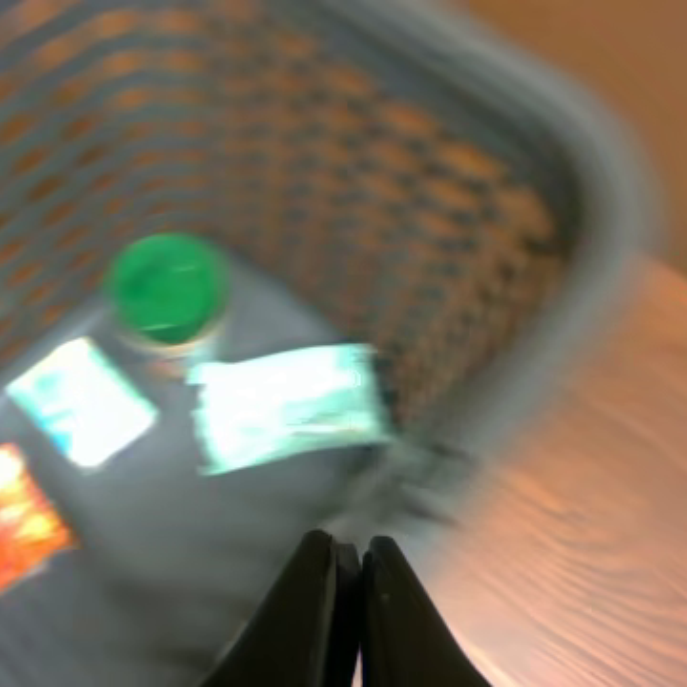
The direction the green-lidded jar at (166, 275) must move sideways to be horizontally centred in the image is right.
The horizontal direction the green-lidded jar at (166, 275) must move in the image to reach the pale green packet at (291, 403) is right.
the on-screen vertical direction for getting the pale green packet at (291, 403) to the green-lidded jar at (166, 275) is up
